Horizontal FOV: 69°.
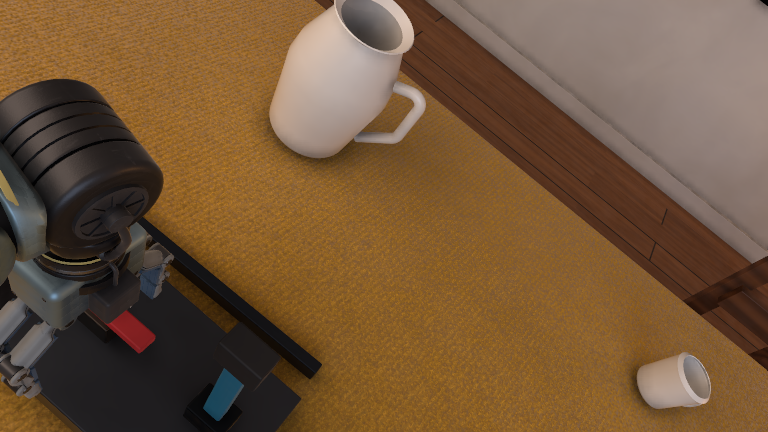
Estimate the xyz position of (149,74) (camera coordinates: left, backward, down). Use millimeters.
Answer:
(344, -824, -207)

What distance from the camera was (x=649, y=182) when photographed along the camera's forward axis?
8.593 feet

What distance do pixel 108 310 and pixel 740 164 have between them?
2633 mm

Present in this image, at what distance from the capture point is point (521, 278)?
896 millimetres

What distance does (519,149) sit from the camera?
2364 millimetres

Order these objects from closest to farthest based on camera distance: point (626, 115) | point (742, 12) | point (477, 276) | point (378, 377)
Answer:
1. point (378, 377)
2. point (477, 276)
3. point (742, 12)
4. point (626, 115)

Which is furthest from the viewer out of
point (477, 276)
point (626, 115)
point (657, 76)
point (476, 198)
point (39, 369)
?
point (626, 115)

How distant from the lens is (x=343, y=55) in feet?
2.28

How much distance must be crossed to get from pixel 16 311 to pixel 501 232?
27.39 inches

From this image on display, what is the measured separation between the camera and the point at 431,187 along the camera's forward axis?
92.7 cm

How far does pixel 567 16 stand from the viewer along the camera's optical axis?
242.0 cm

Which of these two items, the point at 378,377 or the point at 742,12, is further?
the point at 742,12

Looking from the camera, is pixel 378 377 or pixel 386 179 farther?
pixel 386 179

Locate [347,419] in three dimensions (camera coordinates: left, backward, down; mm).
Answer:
(43, -663, 240)

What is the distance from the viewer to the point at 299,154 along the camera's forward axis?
0.85 meters

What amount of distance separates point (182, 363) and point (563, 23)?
2.33m

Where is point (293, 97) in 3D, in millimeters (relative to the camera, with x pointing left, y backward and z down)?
(122, -760, -160)

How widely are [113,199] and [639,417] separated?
80.6 centimetres

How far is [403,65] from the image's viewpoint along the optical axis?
7.747ft

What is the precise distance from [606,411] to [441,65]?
1.90 m

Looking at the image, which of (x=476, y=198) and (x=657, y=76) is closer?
(x=476, y=198)

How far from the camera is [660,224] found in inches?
97.33

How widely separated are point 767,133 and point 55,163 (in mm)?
2632
